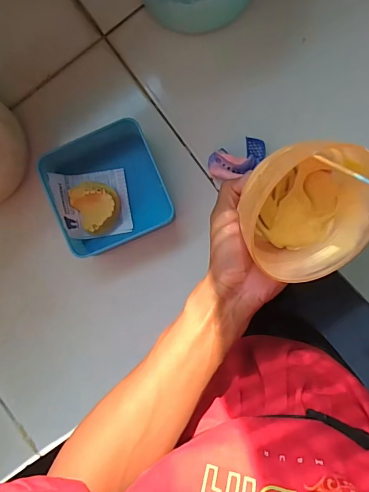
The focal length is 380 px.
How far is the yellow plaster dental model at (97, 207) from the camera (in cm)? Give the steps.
Edges: (93, 181), (93, 234)
Actual size ≈ 6.6 cm
Apparent size = 234 - 181 = 53 px
Distance = focal length × actual size / apparent size = 380 × 6.6 / 53 = 47.3 cm
